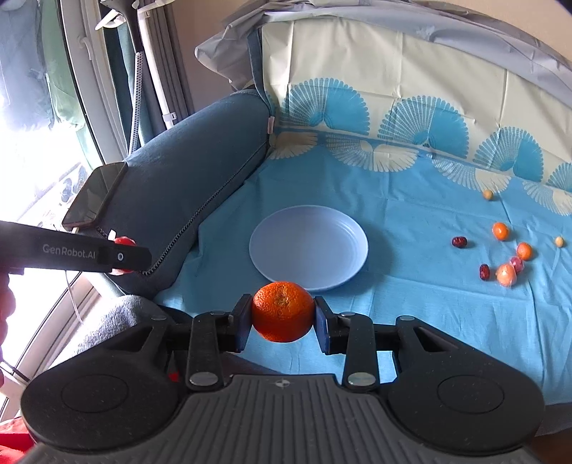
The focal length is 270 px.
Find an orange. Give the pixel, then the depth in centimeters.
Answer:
(282, 311), 12.3 centimeters

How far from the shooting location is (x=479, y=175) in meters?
0.576

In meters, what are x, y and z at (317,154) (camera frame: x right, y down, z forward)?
(0.094, -0.237, 0.718)

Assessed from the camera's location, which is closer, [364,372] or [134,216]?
[364,372]

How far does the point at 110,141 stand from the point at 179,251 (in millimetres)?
929

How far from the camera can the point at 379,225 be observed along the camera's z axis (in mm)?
500

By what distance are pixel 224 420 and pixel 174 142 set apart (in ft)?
1.779

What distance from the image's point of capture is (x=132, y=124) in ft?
2.335

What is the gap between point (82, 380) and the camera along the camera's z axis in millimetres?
46

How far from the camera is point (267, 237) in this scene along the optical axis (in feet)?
1.546

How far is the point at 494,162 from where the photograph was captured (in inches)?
22.87

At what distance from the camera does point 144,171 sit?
1.362 feet

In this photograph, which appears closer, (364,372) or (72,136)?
(364,372)

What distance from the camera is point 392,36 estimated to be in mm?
514

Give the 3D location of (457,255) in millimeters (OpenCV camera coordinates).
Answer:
(320, 29, 418)

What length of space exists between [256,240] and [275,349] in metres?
0.192

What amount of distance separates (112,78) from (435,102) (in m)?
1.095

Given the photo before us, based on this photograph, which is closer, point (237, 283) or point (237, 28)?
point (237, 283)
